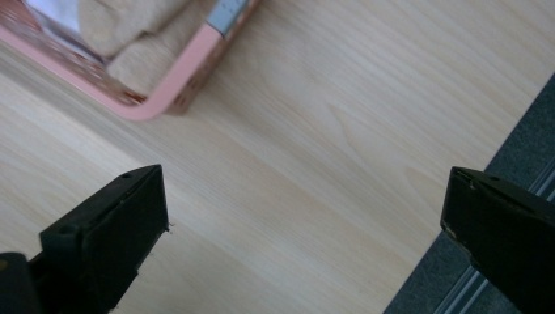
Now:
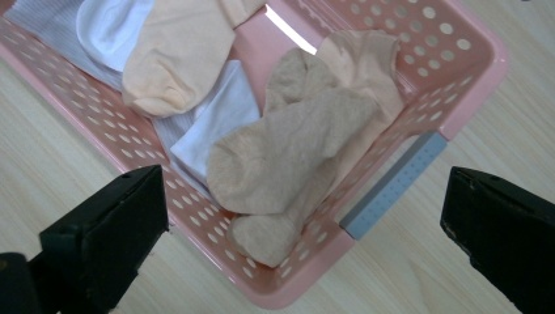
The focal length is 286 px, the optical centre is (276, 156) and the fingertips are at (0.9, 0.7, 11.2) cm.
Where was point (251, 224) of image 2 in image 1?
[123, 56]
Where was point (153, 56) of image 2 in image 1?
out of view
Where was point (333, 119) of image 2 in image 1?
out of view
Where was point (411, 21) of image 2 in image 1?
out of view
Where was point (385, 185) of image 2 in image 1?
out of view
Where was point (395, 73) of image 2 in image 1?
out of view
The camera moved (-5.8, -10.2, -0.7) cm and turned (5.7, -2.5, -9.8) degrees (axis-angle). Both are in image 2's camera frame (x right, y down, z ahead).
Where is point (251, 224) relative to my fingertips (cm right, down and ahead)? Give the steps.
Match in image 1: (123, 56)
Lens distortion: small
Without the rotation = (123, 56) rotated by (-5.7, 2.5, 9.8) degrees = (159, 67)
Disparity in y = 67 - 224 = -157 px
Pixels from centre = 67 - 156 = -89 px
Depth = (focal length * move down - pixels from centre * move ahead) / disparity = (286 * (-10.2) - (-89) * (-0.7)) / (-157) = (-2917.2 - 62.3) / (-157) = -2979.5 / (-157) = 19.0 cm
Right of the camera = (x - centre x) * depth / focal length = (251 - 276) * 19.0 / 286 = -1.7 cm
Down from the camera = (y - centre y) * depth / focal length = (224 - 156) * 19.0 / 286 = 4.5 cm
Offset = (right, down, depth) - fingertips = (-1.7, 4.5, 19.0) - (0.9, 0.7, 11.2) = (-2.6, 3.8, 7.8) cm
Between the fingers? no
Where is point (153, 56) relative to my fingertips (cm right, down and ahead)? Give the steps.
Match in image 1: out of view, so can't triangulate
Estimated depth ~ 22.6 cm
Right of the camera = (x - centre x) * depth / focal length = (153 - 276) * 22.6 / 286 = -9.7 cm
Down from the camera = (y - centre y) * depth / focal length = (56 - 156) * 22.6 / 286 = -7.9 cm
Offset = (right, down, depth) - fingertips = (-9.7, -7.9, 22.6) - (0.9, 0.7, 11.2) = (-10.6, -8.6, 11.4) cm
Between the fingers? no
